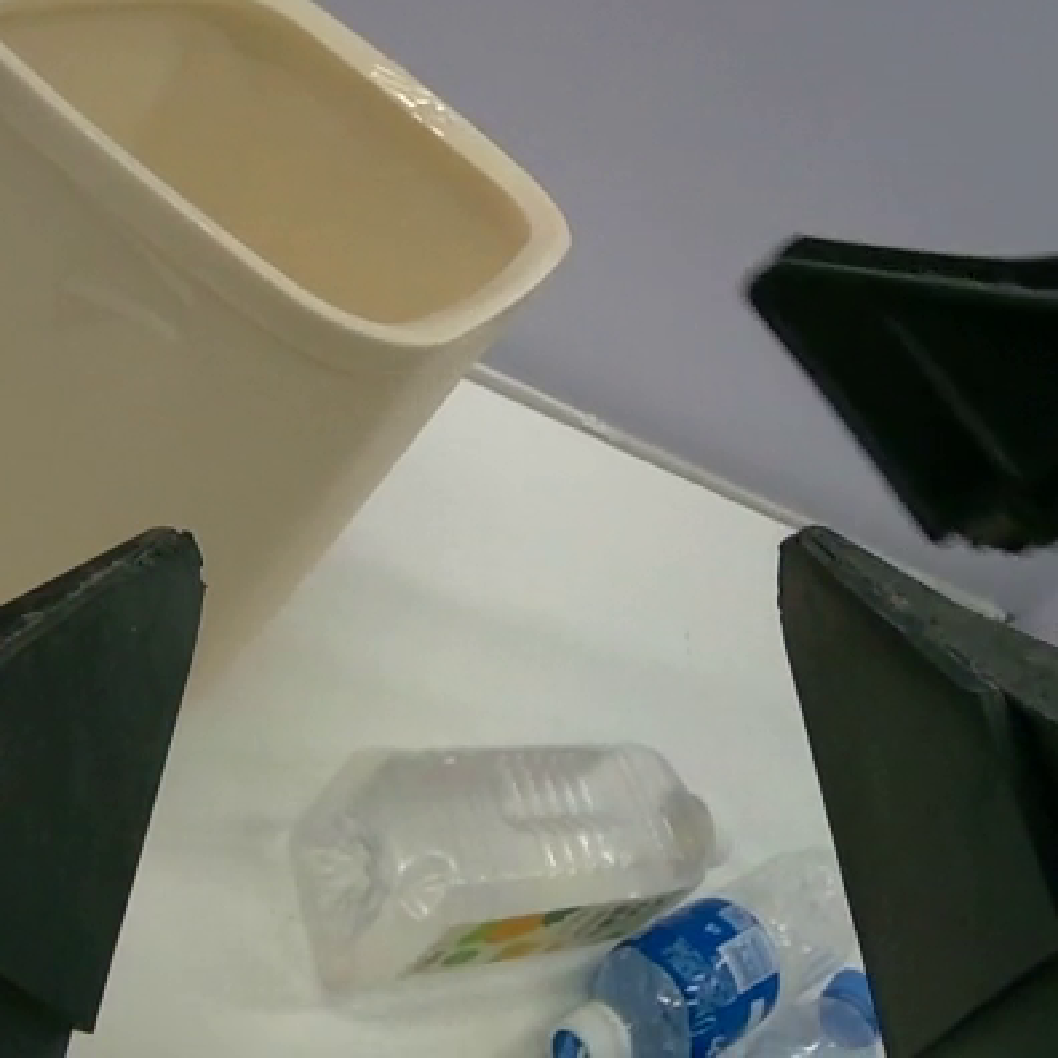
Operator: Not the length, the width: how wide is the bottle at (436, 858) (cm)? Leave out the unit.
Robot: 9
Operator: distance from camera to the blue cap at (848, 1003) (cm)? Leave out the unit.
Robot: 53
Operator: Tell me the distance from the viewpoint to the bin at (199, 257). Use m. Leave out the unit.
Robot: 0.29
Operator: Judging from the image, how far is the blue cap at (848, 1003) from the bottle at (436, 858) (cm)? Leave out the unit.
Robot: 26
